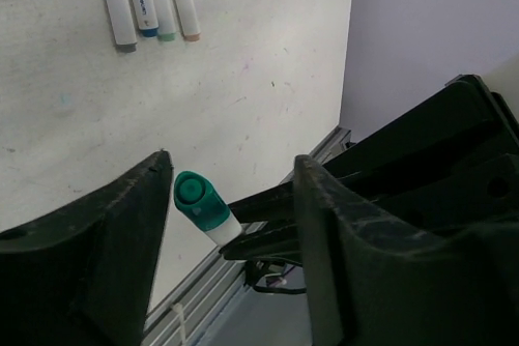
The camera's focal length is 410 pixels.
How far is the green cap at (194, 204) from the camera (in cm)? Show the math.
Physical span ≈ 1.4 cm
Edges: (185, 214), (212, 186)
Apparent span = √((212 - 185)² + (214 - 186)²) = 39 px
Distance = focal length · physical span / apparent span = 410 · 1.4 / 39 = 14.7 cm
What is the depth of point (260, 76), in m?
0.45
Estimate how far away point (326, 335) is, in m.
0.08
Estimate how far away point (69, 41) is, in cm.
23.5
